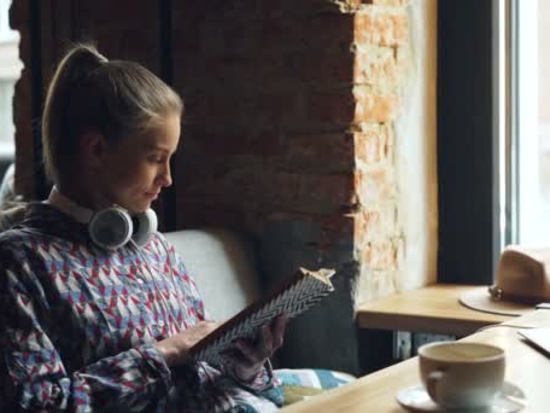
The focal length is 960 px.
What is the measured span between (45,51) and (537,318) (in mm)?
1558

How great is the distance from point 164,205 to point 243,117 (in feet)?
1.02

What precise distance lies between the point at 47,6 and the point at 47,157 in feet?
3.28

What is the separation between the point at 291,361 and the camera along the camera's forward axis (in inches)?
90.4

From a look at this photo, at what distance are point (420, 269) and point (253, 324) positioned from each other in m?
1.13

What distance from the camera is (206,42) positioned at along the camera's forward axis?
2.35 metres

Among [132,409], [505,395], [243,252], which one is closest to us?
[505,395]

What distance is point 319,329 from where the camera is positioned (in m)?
2.25

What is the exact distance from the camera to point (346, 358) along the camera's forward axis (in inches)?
87.5

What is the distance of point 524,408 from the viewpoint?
1038 millimetres

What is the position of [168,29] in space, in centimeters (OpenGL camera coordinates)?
(-26, 43, -235)

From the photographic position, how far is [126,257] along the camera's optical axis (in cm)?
166

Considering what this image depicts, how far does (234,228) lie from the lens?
2345 millimetres

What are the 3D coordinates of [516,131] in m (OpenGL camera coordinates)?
(0.62, 0.19, -2.46)

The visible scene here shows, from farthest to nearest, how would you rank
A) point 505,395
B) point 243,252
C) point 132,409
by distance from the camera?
point 243,252 > point 132,409 > point 505,395

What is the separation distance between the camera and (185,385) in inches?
64.1

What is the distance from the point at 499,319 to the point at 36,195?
1224mm

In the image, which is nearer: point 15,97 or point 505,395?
point 505,395

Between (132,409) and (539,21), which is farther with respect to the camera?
(539,21)

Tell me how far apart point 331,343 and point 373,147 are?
1.52 feet

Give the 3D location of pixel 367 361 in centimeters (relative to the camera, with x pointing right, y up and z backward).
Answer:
(22, -36, -226)

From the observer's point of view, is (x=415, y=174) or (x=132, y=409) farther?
(x=415, y=174)

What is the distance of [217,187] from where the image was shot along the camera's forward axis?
2.36 meters
